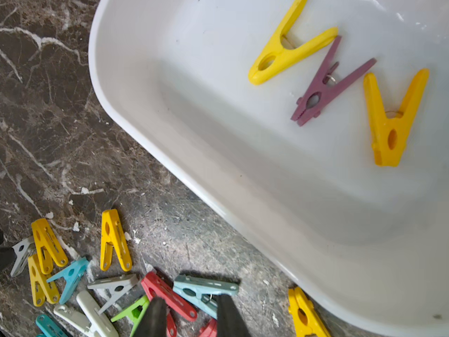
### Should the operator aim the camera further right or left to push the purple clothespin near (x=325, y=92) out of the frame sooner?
left

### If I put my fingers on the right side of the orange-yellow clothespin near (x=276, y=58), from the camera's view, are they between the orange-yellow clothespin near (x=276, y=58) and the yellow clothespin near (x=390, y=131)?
yes

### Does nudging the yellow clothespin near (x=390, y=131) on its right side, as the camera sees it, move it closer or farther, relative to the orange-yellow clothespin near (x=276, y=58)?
closer

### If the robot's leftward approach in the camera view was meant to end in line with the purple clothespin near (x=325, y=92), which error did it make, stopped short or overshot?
overshot

